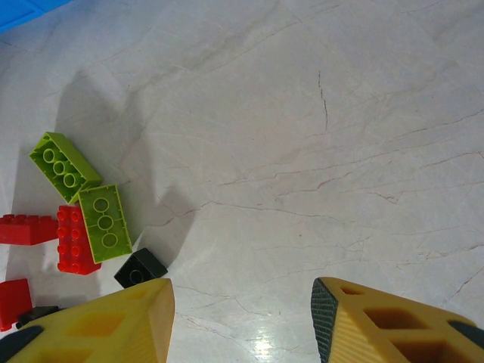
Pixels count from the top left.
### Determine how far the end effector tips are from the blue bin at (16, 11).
Distance from the claw tips to the blue bin is estimated at 12.6 inches.

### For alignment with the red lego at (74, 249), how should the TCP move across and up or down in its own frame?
In the end effector's frame, pointing the fingers straight at the red lego at (74, 249) calls for a shift of 6.0 inches to the left and 4.0 inches down.

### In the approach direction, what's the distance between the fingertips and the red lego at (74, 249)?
Counting only the direction the gripper points, the red lego at (74, 249) is ahead of the jaw tips by 5.8 inches.

